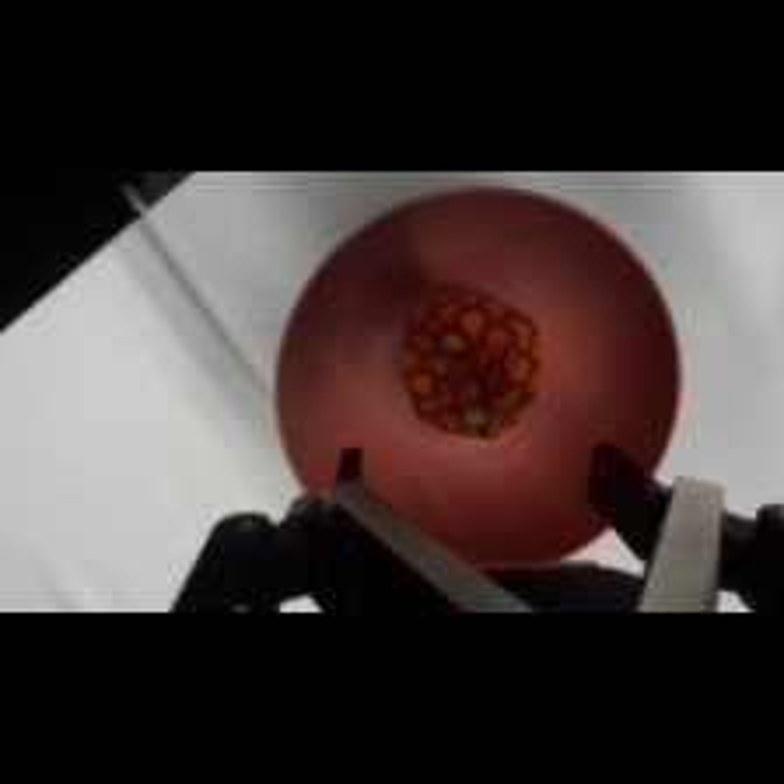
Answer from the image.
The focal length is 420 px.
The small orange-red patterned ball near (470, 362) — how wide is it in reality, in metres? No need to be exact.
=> 0.07 m.
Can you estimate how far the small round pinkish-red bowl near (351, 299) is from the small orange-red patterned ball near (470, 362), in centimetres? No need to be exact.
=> 7 cm.
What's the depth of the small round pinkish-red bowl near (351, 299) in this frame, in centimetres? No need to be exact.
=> 21 cm.
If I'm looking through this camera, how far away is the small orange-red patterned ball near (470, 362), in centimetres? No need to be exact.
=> 23 cm.
